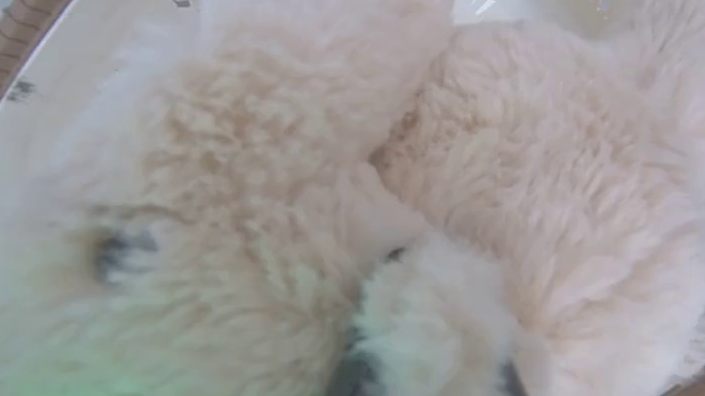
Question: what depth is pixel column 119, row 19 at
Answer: 8.3 in

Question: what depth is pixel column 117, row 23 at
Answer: 8.3 in

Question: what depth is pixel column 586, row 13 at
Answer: 10.0 in

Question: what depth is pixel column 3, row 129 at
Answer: 8.2 in

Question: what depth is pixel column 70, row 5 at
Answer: 7.6 in

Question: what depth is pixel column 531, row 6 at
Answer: 10.8 in

